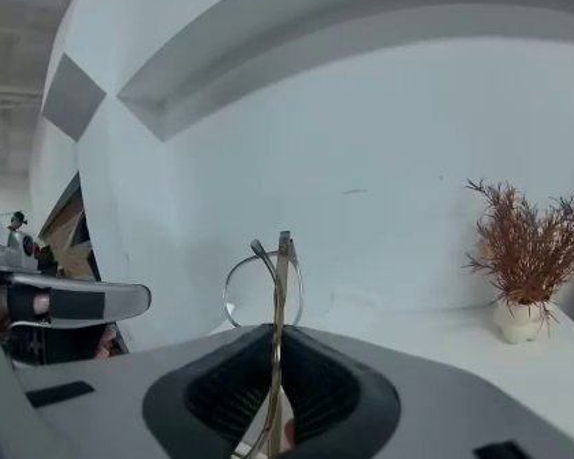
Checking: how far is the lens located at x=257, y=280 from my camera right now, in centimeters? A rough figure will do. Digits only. 56
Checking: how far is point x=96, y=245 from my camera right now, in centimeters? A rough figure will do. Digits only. 61
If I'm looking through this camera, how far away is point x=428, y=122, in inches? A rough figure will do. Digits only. 13
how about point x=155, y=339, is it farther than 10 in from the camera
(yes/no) yes
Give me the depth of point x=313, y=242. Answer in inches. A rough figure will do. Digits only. 18
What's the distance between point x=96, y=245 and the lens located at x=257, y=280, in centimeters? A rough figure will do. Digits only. 64
